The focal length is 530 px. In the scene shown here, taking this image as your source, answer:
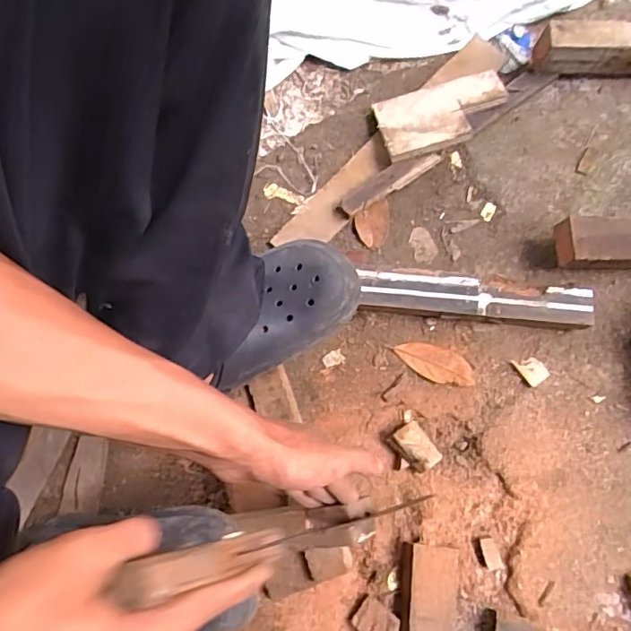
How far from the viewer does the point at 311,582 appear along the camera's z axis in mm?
541

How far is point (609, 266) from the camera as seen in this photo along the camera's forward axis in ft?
2.229

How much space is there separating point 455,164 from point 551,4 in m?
0.283

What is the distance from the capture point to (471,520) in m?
0.643

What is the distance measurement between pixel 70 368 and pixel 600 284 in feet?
2.134

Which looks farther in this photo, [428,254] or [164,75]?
[428,254]

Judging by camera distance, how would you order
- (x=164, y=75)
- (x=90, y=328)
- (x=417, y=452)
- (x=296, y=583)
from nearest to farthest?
(x=164, y=75)
(x=90, y=328)
(x=296, y=583)
(x=417, y=452)

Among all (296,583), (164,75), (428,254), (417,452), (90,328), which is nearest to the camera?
(164,75)

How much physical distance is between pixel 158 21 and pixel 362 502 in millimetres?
405

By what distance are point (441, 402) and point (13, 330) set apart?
51.9cm

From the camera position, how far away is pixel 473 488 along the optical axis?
64.8 centimetres

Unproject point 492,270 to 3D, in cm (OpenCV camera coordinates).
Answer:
(23.4, -6.0, 70.1)

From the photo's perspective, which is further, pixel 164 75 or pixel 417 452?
pixel 417 452

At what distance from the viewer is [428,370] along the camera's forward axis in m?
0.676

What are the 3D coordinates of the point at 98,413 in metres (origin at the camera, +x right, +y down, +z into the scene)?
(-0.123, 0.055, 0.301)

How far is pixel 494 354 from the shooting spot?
680mm

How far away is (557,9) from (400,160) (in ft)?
1.147

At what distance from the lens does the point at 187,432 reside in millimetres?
334

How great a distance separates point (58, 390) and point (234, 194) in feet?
0.532

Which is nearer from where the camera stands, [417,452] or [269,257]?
[269,257]

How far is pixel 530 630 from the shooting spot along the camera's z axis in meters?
0.582

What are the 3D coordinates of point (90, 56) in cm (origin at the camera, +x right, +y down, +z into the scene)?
(-9.9, -11.3, 23.3)

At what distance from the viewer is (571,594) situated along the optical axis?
60.3 centimetres
